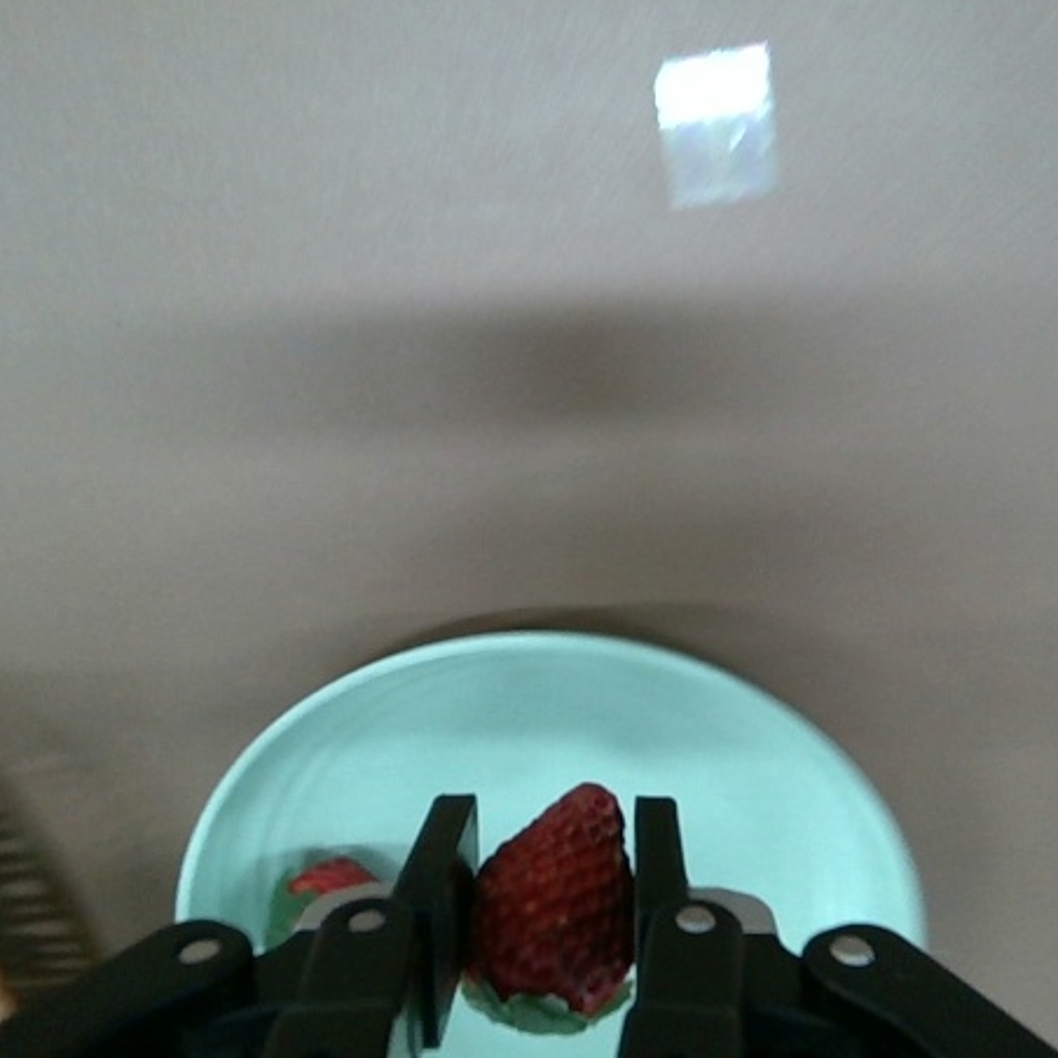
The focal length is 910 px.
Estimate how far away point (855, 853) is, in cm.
23.6
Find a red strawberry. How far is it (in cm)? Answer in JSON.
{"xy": [551, 911], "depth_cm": 14.1}
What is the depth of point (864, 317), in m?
0.215
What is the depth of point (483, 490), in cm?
22.9
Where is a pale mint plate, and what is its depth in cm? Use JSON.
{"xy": [511, 719], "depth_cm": 24.0}
